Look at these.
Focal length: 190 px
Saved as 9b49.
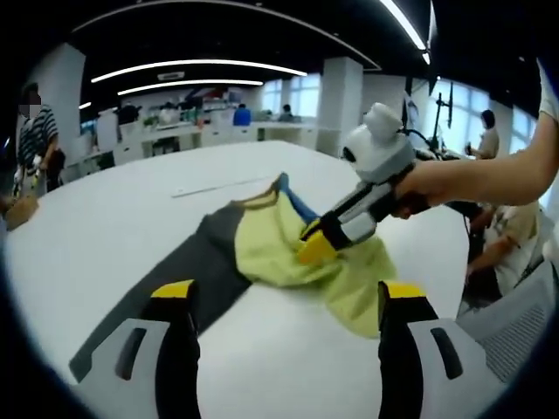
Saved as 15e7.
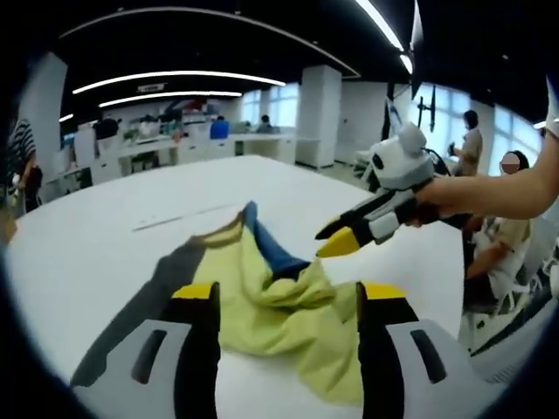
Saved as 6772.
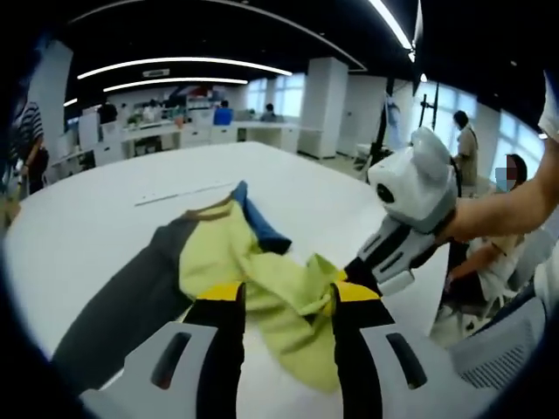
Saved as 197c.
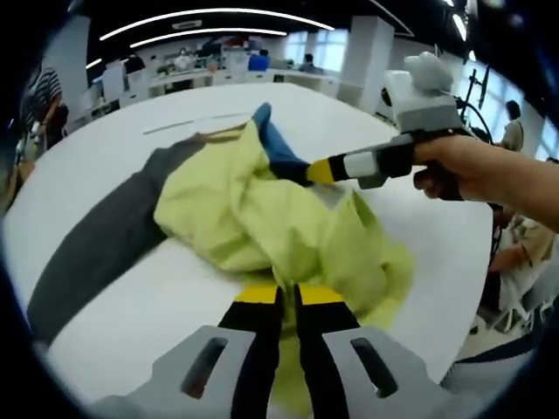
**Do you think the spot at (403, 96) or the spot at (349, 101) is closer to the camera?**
the spot at (403, 96)

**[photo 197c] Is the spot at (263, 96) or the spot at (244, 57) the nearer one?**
the spot at (263, 96)

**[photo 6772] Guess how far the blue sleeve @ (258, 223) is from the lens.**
31 cm

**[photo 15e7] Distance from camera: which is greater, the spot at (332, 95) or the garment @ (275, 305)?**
the spot at (332, 95)

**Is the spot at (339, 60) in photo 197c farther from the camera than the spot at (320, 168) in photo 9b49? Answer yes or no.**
yes

